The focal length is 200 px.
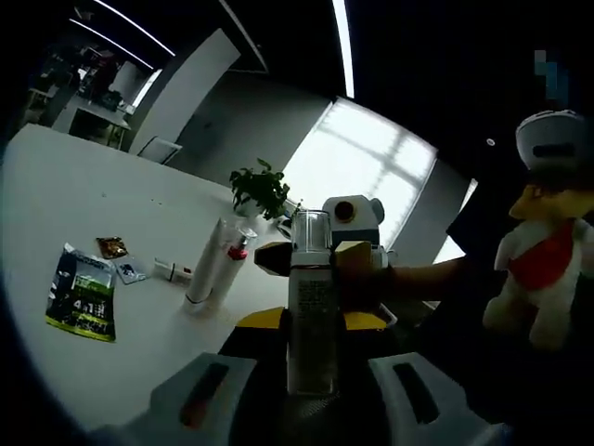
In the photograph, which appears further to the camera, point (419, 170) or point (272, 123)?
point (272, 123)

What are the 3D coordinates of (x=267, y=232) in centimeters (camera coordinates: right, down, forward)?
(-19.5, 5.8, 111.7)

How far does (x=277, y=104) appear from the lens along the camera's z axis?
2.78 metres

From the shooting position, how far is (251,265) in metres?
0.60

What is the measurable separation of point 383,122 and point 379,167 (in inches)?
29.99

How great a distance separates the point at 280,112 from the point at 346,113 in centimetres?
102.9

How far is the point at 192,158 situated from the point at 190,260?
331.5 cm

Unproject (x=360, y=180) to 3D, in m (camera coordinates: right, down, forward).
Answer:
(0.795, -0.564, 2.534)

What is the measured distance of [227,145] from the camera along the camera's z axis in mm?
2878

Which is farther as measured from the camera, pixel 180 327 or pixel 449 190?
pixel 449 190

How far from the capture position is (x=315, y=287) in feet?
0.34

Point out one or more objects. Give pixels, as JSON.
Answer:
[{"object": "tabletop", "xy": [111, 232]}, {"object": "tall clear bottle", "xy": [310, 317]}]

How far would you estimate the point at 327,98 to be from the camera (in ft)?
8.70

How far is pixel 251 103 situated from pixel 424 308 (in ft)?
13.11

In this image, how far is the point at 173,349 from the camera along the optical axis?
0.18 meters

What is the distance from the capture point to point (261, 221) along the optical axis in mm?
1276

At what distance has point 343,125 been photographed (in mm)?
2602
